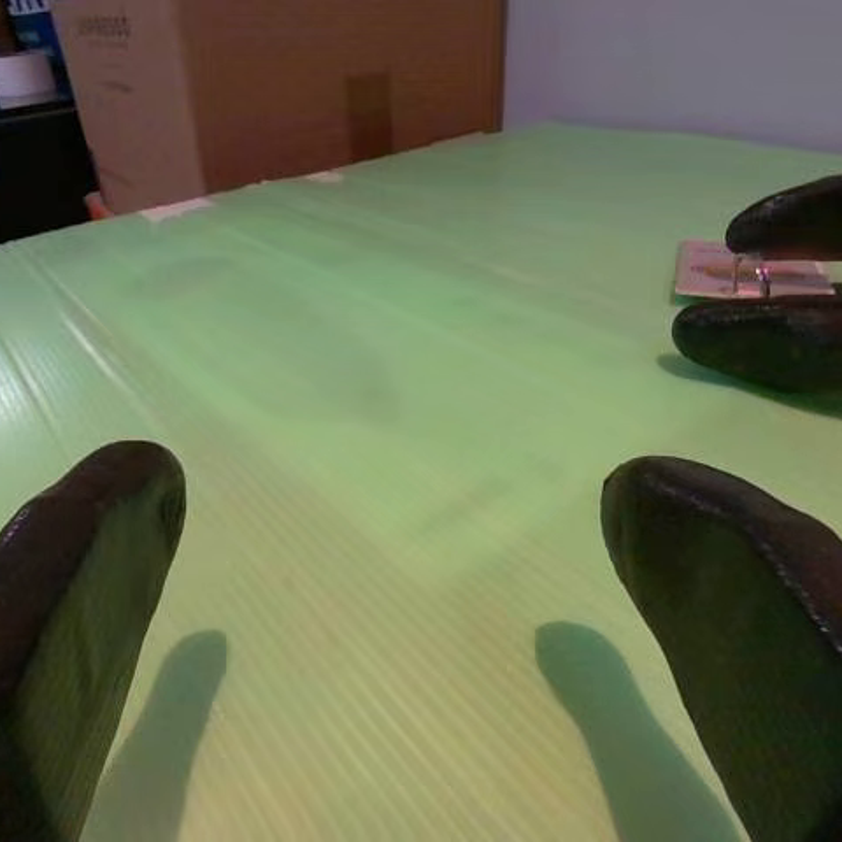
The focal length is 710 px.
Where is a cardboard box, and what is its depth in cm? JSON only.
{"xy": [204, 95], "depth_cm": 55.0}
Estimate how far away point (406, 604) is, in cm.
14.8
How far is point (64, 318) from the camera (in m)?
0.310
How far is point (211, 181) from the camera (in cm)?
57.8
